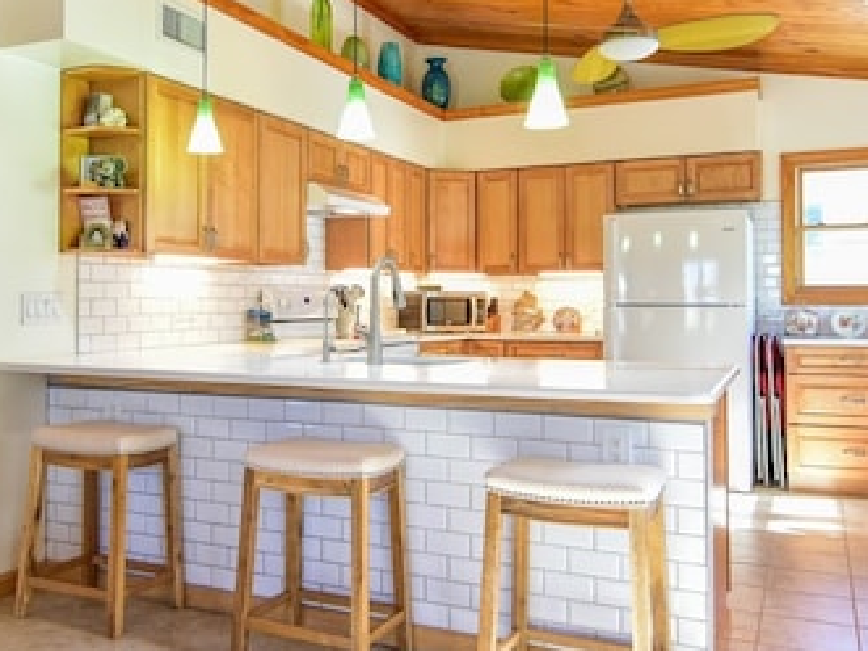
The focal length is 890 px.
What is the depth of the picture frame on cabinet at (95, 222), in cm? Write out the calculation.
Endpoints: (93, 195), (97, 249)
Real span ≈ 22.2 cm
Span in the image = √((97 − 93)² + (249 − 195)²) = 54 px
Depth = focal length × real span ÷ span in the image = 890 × 22.2 ÷ 54 = 365.9 cm
